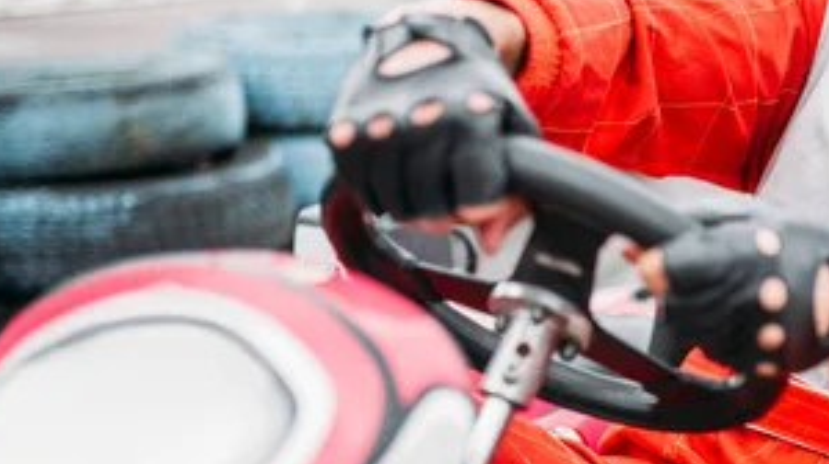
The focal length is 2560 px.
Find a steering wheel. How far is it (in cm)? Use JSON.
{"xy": [570, 277], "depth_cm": 136.8}
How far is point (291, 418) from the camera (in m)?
1.20
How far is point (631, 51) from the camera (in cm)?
171.2
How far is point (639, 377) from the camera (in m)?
1.48
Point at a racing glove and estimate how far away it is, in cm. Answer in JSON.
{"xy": [758, 285], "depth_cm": 131.5}
